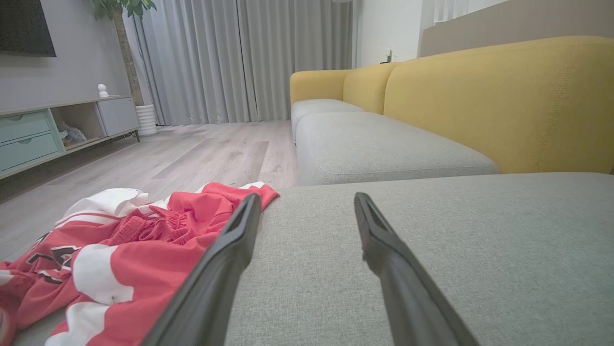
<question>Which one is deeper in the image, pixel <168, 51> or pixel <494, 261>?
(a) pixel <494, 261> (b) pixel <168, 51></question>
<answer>(b) pixel <168, 51></answer>
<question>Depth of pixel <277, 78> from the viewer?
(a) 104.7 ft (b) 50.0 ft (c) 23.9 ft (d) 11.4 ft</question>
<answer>(d) 11.4 ft</answer>
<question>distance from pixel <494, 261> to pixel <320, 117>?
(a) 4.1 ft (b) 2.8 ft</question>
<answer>(a) 4.1 ft</answer>
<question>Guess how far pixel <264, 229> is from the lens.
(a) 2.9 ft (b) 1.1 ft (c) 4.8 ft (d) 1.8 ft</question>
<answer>(b) 1.1 ft</answer>
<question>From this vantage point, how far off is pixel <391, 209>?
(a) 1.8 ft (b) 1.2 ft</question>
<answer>(b) 1.2 ft</answer>
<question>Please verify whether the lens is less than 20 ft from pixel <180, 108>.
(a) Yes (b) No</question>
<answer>(a) Yes</answer>
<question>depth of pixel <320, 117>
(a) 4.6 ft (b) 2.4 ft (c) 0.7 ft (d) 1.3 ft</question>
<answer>(a) 4.6 ft</answer>
